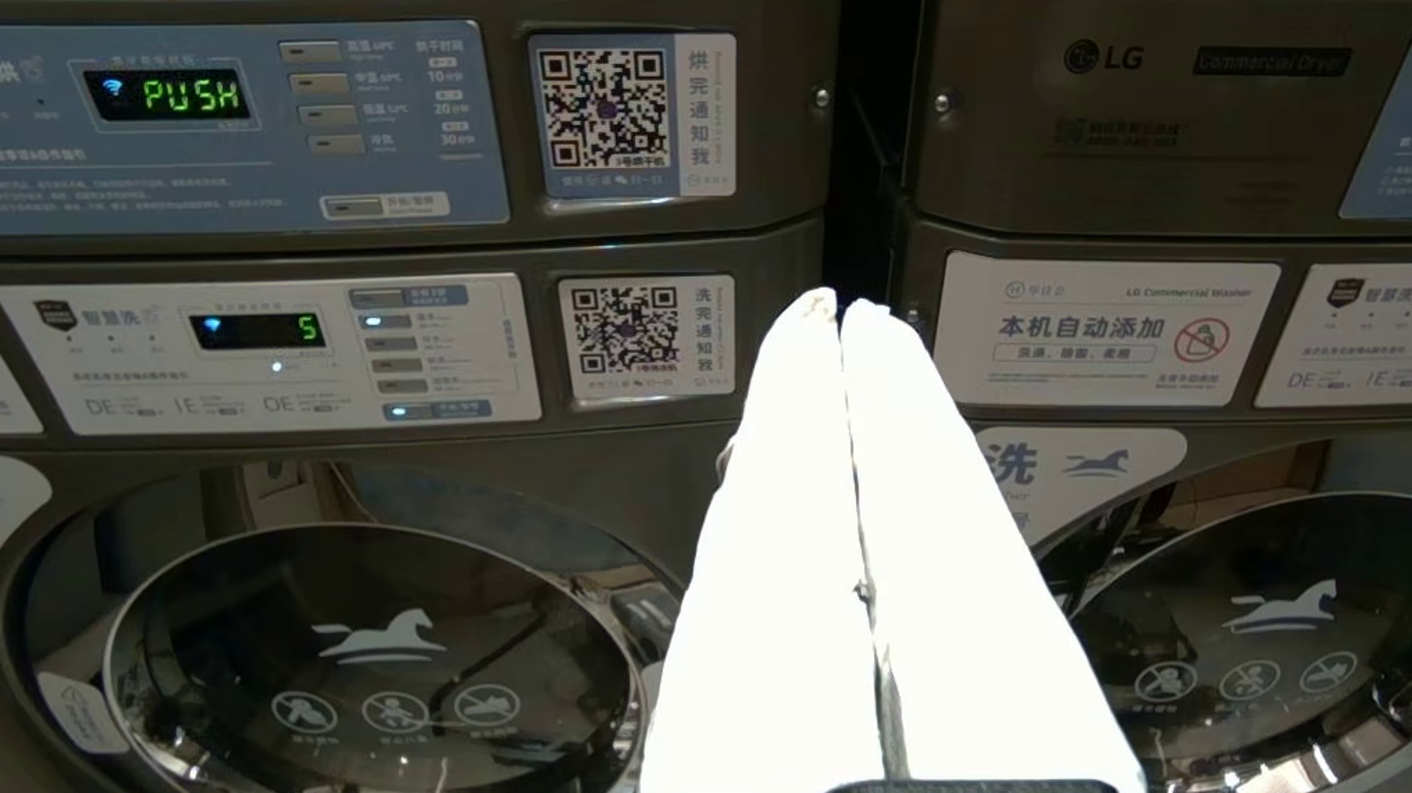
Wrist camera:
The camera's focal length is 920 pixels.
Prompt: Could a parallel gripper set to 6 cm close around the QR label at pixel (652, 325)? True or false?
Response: False.

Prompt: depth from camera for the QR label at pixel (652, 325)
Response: 547 mm.

